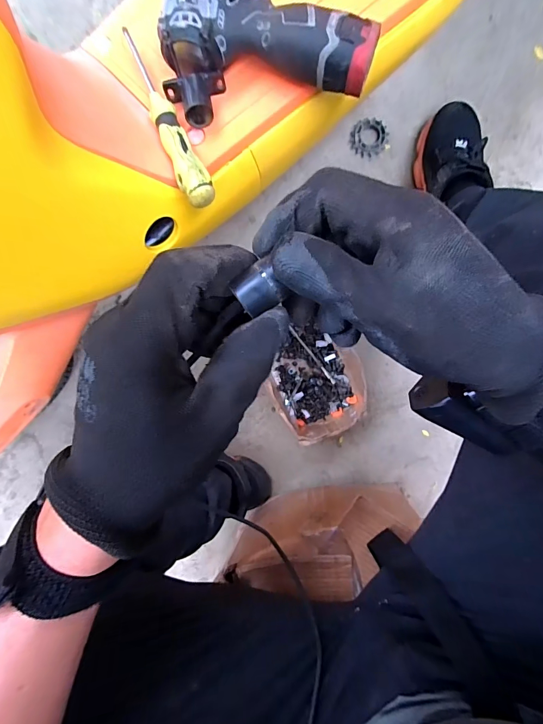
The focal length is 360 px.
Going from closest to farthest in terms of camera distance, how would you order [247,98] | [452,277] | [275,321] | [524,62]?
[452,277] < [275,321] < [247,98] < [524,62]

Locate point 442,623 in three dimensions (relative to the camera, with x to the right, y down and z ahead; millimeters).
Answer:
(146, 223, 307)

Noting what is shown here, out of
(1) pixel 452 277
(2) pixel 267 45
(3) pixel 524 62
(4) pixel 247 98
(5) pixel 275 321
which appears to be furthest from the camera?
(3) pixel 524 62

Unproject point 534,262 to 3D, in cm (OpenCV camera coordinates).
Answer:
(24.4, -9.2, 33.4)

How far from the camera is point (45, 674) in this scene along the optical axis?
16.3 centimetres

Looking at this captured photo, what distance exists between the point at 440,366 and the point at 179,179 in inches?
11.89

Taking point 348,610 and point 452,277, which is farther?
point 348,610

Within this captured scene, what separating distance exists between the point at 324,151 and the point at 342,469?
0.58m

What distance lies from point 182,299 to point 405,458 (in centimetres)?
60.0

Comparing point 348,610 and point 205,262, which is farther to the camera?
point 348,610

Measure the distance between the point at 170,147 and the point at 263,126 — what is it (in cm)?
10.2

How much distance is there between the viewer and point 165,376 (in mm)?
148

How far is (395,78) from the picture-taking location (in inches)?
25.08

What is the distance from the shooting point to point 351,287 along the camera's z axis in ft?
0.49

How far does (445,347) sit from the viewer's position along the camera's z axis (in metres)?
0.15

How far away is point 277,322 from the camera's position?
0.558 ft

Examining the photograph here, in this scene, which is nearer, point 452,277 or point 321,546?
point 452,277

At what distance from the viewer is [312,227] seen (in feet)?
0.56

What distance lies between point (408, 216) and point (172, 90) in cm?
34.0

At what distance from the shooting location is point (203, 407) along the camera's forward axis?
15.7cm

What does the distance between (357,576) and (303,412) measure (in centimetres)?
26.6

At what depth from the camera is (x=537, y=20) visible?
0.63 metres

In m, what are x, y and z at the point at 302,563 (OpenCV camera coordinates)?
(0.040, 0.260, 0.465)
